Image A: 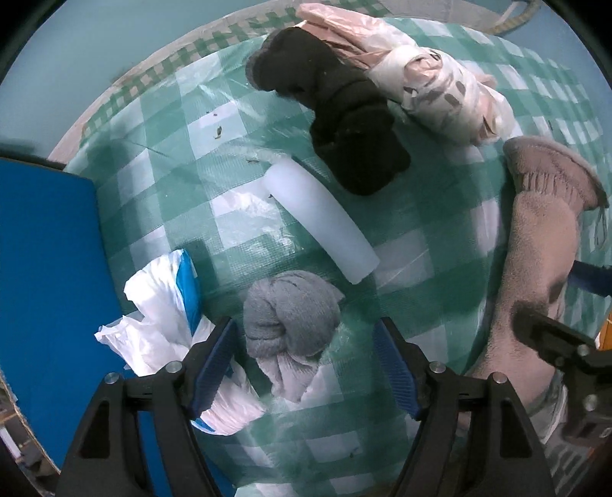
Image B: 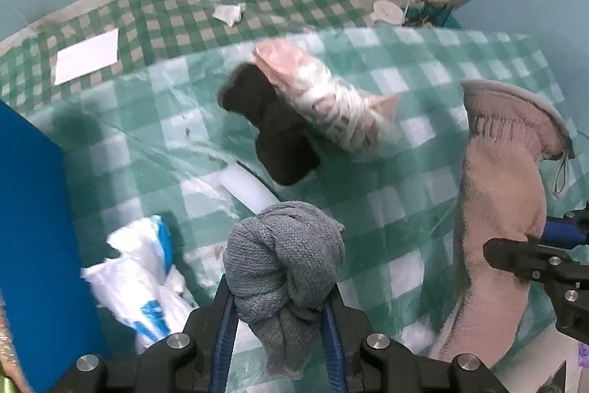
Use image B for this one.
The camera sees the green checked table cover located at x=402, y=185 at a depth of 25.5 cm.
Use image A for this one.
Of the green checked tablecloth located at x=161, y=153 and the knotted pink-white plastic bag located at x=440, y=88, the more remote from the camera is the green checked tablecloth.
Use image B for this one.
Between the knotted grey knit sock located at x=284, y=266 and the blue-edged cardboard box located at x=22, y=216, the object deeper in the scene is the blue-edged cardboard box.
